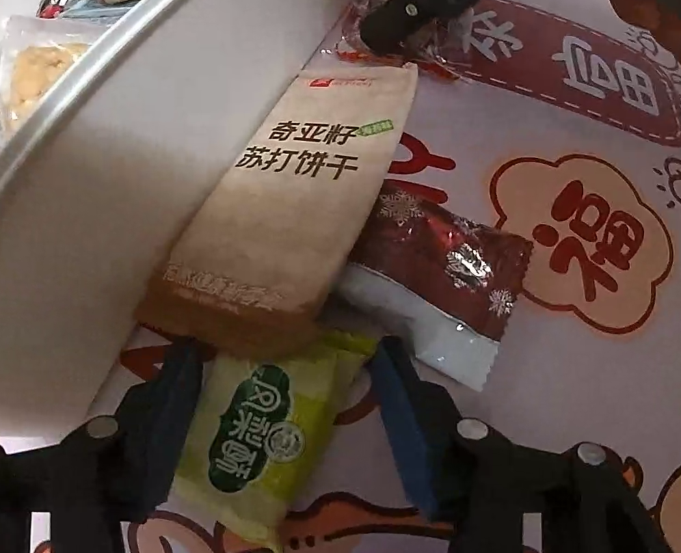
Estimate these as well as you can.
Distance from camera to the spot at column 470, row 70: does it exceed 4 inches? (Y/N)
Y.
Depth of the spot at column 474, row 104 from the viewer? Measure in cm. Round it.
Somewhere near 17 centimetres.
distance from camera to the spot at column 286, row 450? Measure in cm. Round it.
Close to 11 centimetres.
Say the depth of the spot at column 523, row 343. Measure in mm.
I'd say 131 millimetres.
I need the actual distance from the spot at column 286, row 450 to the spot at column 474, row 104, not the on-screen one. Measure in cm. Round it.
About 16 centimetres, straight-line.
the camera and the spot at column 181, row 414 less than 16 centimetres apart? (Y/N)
Y.
